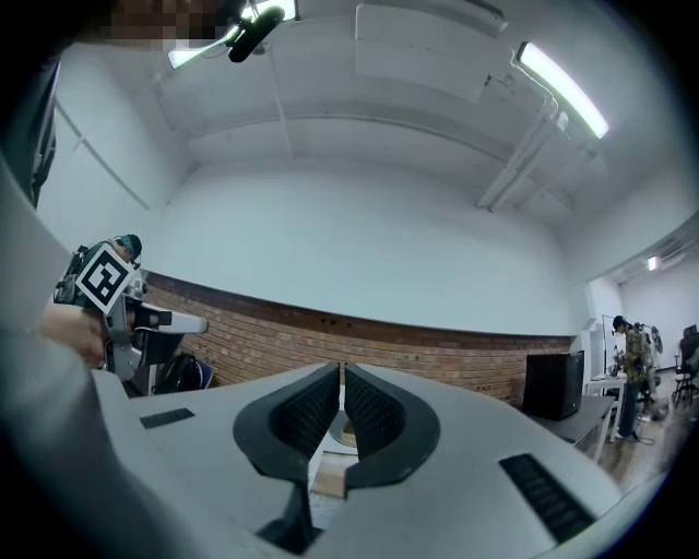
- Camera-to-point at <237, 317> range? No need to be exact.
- Close to 1.2 m.
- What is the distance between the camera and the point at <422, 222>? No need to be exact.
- 1.4 m.
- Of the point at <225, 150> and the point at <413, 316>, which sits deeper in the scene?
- That would be the point at <225, 150>.
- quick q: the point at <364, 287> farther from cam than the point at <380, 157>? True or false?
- false
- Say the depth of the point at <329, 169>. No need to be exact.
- That's 1.6 m.
